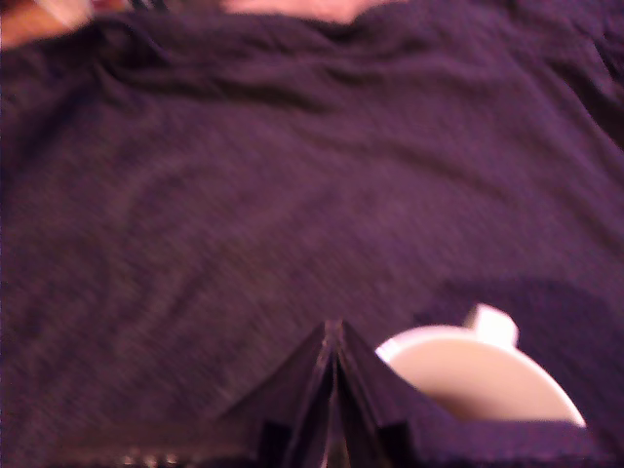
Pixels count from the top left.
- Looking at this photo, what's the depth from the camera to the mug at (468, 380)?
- roughly 179 millimeters
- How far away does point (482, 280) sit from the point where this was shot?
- roughly 271 millimeters
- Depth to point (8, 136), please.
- roughly 307 millimeters
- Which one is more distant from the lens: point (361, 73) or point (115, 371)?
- point (361, 73)
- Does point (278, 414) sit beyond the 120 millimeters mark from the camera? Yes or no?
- no
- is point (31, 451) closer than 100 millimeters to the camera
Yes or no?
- no
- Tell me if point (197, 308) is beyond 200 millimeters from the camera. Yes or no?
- yes
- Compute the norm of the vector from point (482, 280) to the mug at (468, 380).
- roughly 105 millimeters
